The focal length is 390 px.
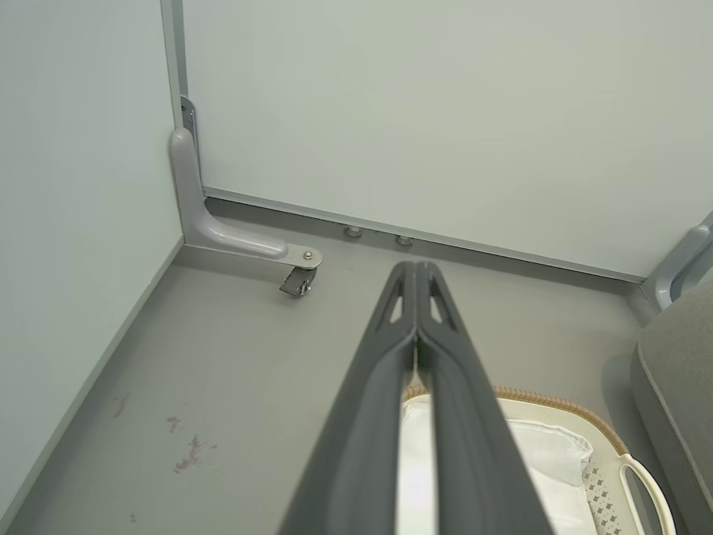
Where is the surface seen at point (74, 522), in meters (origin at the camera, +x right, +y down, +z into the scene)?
(-0.297, 0.270, 0.434)

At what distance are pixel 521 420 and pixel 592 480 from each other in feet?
0.362

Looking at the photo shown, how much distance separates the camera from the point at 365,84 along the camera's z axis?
1.866ft

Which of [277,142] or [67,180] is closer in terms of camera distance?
[67,180]

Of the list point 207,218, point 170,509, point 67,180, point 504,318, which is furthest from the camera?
point 504,318

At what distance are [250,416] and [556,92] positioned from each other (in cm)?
64.6

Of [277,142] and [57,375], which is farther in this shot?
[277,142]

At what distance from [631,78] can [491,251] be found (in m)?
0.385

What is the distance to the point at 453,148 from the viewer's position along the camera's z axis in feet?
2.045

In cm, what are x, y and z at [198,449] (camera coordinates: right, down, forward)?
(-19.1, 22.3, 50.1)

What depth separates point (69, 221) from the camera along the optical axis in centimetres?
36.7

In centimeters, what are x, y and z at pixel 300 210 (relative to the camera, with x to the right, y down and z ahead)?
(-10.1, -11.0, 74.4)

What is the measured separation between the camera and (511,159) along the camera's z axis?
0.624 m

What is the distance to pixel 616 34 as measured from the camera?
0.475 meters

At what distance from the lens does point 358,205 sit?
0.721m

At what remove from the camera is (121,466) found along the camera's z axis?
477 mm

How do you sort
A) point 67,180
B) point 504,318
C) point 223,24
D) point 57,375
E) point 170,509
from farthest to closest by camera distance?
point 504,318 → point 223,24 → point 170,509 → point 57,375 → point 67,180

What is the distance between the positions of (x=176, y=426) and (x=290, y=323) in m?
0.212

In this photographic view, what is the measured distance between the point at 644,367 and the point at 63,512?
2.556ft

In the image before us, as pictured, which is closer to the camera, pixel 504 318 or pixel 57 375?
pixel 57 375

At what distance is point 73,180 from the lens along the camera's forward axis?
1.172ft

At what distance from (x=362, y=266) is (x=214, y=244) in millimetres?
278

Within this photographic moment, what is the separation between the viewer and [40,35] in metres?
0.281
